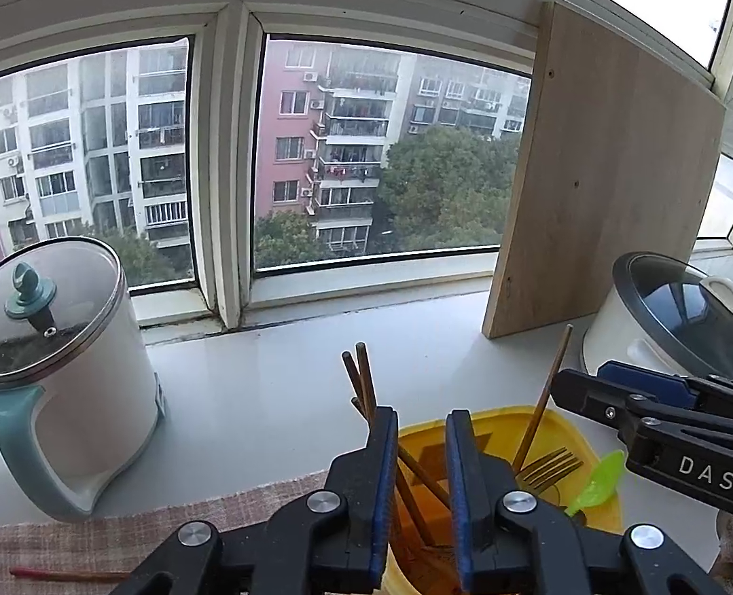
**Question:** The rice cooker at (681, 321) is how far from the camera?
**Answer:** around 0.354 meters

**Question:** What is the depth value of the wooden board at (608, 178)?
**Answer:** around 0.464 meters

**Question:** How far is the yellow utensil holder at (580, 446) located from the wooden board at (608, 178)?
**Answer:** around 0.391 meters

